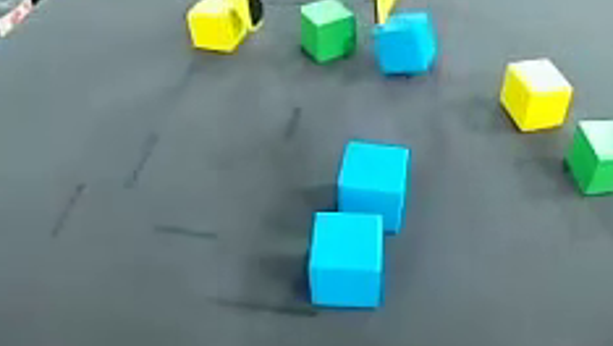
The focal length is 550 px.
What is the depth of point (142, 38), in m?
0.400
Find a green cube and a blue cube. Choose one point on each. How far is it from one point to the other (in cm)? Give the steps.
Green cube: at (606, 158), depth: about 25.8 cm
Blue cube: at (344, 263), depth: about 22.6 cm
Difference across the image: about 14.6 cm
Depth difference = 25.8 - 22.6 = 3.2 cm
Total distance = sqrt(difference across the image^2 + depth difference^2) = sqrt(14.6^2 + 3.2^2) = 14.9 cm
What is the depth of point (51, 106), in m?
0.355
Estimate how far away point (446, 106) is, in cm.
33.0
